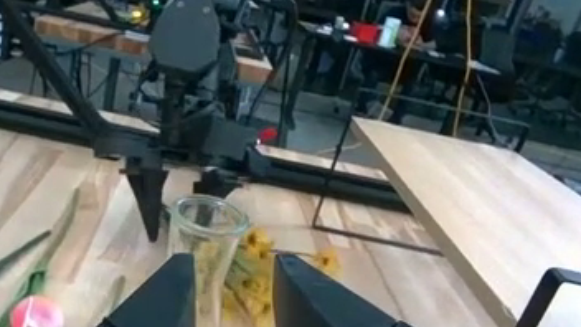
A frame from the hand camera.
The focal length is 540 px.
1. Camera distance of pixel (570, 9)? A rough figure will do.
approximately 4664 mm
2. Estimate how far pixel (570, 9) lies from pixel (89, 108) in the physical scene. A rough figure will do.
approximately 4747 mm
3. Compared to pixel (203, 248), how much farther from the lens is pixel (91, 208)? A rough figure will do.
approximately 260 mm
